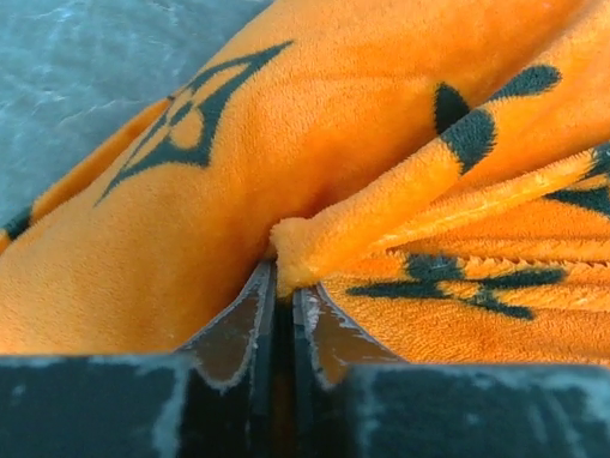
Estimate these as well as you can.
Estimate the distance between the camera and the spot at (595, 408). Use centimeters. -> 3.3 centimeters.
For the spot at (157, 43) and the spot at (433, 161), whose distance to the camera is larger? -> The spot at (157, 43).
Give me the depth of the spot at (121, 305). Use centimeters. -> 13.4 centimeters.
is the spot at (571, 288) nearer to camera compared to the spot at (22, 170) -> Yes.
